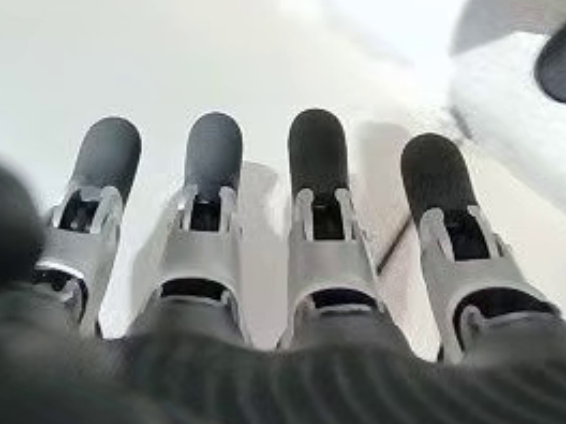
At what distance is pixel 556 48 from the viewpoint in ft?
1.703

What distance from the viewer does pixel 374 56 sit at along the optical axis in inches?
22.38

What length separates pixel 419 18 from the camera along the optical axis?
55.2 cm

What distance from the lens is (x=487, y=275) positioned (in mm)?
99

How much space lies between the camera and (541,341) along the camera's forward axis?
87 mm

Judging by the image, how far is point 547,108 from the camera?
1.768 ft

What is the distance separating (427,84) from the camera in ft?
1.840

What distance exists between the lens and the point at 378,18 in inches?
22.09

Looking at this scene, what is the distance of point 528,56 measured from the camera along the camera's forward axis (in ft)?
1.752
